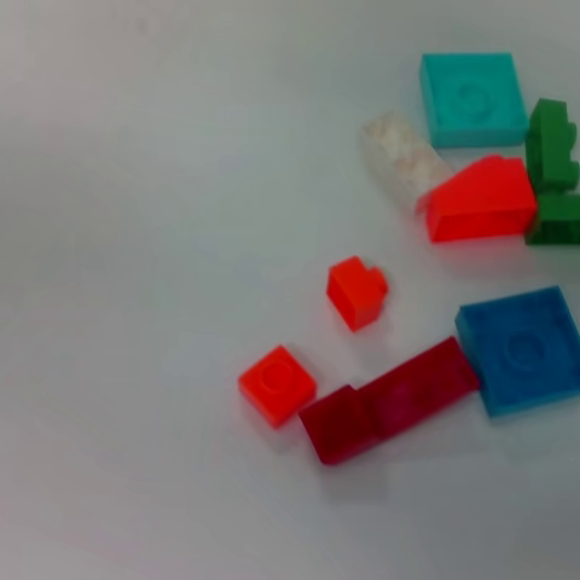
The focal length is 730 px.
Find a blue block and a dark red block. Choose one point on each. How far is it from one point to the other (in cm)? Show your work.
Blue block: pixel (521, 343), depth ≈ 20.9 cm
Dark red block: pixel (338, 425), depth ≈ 19.2 cm
Offset across the image ≈ 5.5 cm
Depth offset = 20.9 − 19.2 = 1.7 cm
Straight-line distance = √(offset across the image² + depth offset²) = √(5.5² + 1.7²) = 5.8 cm
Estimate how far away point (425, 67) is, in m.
0.25
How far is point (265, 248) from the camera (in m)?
0.22
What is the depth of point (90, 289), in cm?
21.1
